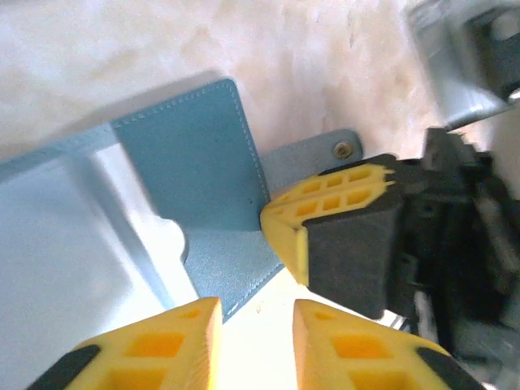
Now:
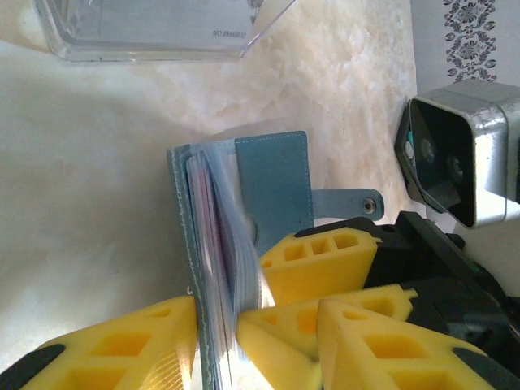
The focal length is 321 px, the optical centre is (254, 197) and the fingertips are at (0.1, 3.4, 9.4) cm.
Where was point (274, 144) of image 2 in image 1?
[183, 110]
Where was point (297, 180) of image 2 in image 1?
[234, 148]
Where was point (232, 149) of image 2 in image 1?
[114, 138]
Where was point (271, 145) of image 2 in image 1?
[179, 112]
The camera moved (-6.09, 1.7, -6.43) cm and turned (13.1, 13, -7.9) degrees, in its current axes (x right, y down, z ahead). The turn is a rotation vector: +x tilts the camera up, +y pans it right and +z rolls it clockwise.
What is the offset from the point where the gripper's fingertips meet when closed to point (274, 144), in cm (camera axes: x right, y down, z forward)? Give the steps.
Match in image 1: (183, 110)
Lens distortion: small
Corrected for the turn = (183, 110) rotated by (-13.1, -13, 7.9) degrees = (114, 168)
Parallax in x = 114 − 274 = -160 px
Pixels from centre = 114 − 254 = -140 px
Depth = (focal length × move right − pixels from centre × move ahead) ÷ parallax = (321 × (-6.09) − (-140) × (-6.43)) ÷ (-160) = (-1954.89 − 900.2) ÷ (-160) = -2855.09 ÷ (-160) = 17.8 cm
Right of the camera = (x − centre x) × depth ÷ focal length = (274 − 254) × 17.8 ÷ 321 = 1.1 cm
Down from the camera = (y − centre y) × depth ÷ focal length = (144 − 197) × 17.8 ÷ 321 = -2.9 cm
Offset = (right, down, depth) − fingertips = (1.1, -2.9, 17.8) − (0.1, 3.4, 9.4) = (1.0, -6.3, 8.4) cm
Between the fingers? no
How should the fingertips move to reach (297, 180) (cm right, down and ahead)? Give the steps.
Match in image 1: (234, 148)
Lens distortion: small
Corrected for the turn = (234, 148) rotated by (-13.1, -13, 7.9) degrees = (161, 214)
Parallax in x = 161 − 297 = -136 px
Pixels from centre = 161 − 254 = -93 px
Depth = (focal length × move right − pixels from centre × move ahead) ÷ parallax = (321 × (-6.09) − (-93) × (-6.43)) ÷ (-136) = (-1954.89 − 597.99) ÷ (-136) = -2552.88 ÷ (-136) = 18.8 cm
Right of the camera = (x − centre x) × depth ÷ focal length = (297 − 254) × 18.8 ÷ 321 = 2.5 cm
Down from the camera = (y − centre y) × depth ÷ focal length = (180 − 197) × 18.8 ÷ 321 = -1.0 cm
Offset = (right, down, depth) − fingertips = (2.5, -1.0, 18.8) − (0.1, 3.4, 9.4) = (2.4, -4.4, 9.4) cm
Between the fingers? no
